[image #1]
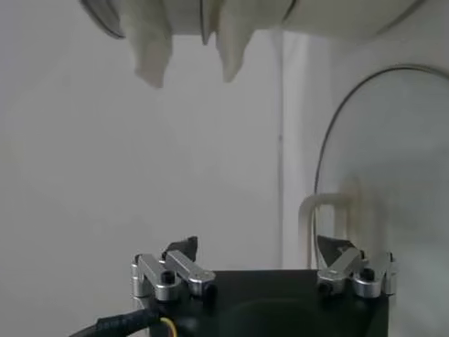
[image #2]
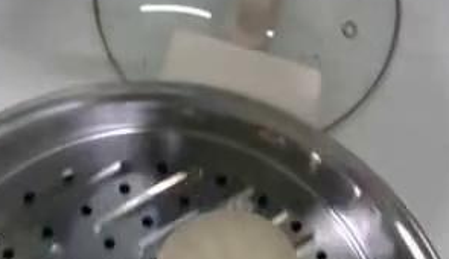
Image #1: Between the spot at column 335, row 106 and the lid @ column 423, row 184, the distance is 158 millimetres.
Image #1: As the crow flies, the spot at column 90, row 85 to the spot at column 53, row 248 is 314 millimetres.
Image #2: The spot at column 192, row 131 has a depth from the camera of 265 millimetres.
